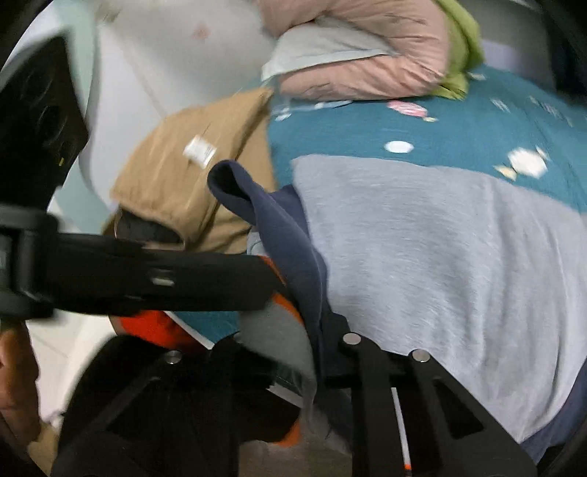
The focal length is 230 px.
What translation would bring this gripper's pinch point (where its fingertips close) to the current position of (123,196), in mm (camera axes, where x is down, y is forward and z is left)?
(-88, 79, 203)

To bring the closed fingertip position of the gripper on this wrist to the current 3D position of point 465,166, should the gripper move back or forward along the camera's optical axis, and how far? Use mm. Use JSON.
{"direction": "forward", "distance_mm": 99}

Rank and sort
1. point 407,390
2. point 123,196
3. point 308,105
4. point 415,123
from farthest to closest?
1. point 308,105
2. point 415,123
3. point 123,196
4. point 407,390

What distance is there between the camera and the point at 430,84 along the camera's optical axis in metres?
0.311

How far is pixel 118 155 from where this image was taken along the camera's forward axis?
44.3cm

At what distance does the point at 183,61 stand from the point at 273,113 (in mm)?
403

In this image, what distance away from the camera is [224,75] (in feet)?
2.181

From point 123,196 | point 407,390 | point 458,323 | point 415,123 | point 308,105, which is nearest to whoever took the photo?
point 407,390

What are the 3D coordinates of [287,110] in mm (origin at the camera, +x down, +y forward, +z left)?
(-353, 544, 19)

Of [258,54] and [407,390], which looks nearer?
[407,390]

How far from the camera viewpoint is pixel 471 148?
0.243 m

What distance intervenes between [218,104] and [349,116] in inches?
11.06

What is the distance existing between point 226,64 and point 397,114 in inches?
27.62

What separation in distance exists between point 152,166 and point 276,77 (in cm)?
41.7

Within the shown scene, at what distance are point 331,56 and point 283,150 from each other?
269 millimetres

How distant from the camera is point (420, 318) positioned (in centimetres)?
13.9

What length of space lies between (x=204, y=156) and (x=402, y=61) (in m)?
0.439

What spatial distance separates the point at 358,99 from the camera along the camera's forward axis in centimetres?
43.3

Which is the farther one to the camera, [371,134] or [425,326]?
[371,134]

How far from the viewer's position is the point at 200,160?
222 millimetres

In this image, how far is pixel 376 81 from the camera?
372 millimetres

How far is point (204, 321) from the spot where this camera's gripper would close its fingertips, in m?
0.148

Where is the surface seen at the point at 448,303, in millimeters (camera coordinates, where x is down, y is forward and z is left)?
(48, 136, -115)

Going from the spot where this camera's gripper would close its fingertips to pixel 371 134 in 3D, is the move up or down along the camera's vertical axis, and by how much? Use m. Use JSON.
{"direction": "up", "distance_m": 0.221}

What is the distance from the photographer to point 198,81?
589 mm

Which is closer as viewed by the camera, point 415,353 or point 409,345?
point 415,353

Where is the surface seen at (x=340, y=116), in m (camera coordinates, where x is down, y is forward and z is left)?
(-0.267, 0.433, -0.100)
